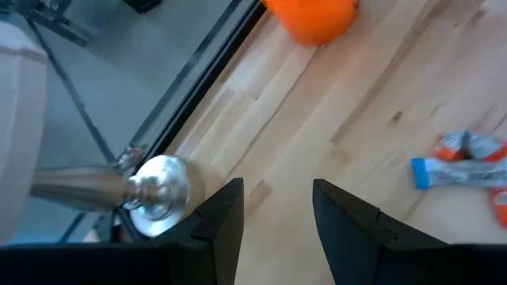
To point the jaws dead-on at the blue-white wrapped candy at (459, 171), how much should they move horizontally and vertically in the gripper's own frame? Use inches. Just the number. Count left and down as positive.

(-7.6, 2.2)

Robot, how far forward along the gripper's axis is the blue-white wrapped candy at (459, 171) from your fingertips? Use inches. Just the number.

5.2

